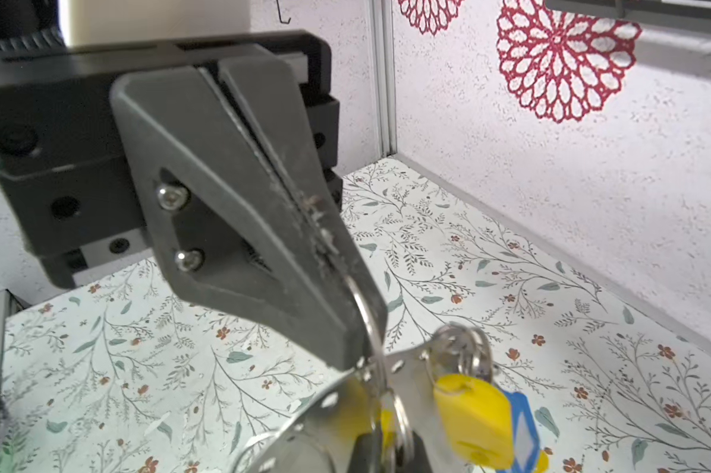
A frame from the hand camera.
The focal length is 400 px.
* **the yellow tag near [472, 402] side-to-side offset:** Right by 0.022 m.
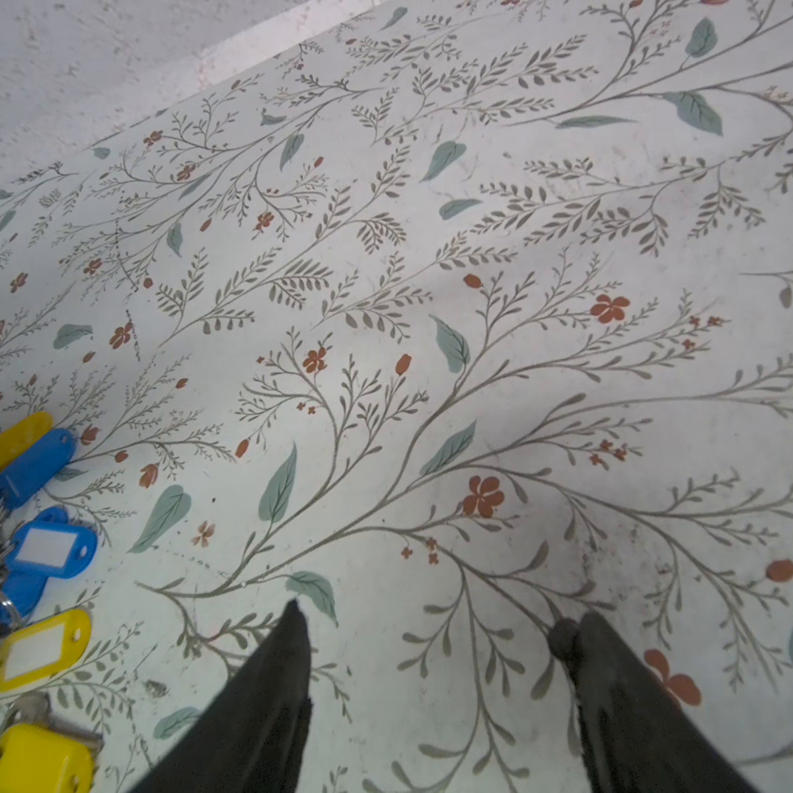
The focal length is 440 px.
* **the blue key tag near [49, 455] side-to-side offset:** Left by 0.207 m.
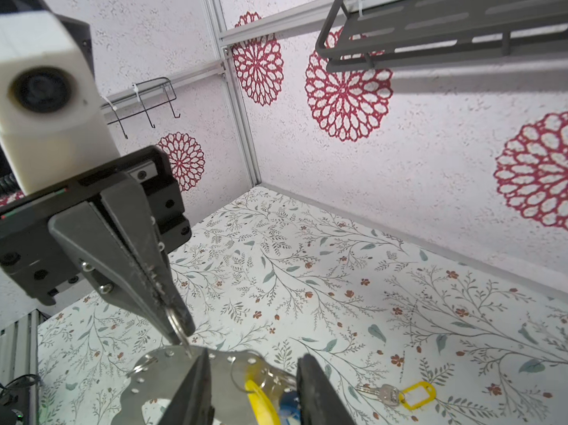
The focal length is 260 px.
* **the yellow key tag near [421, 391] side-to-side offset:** Right by 0.218 m.
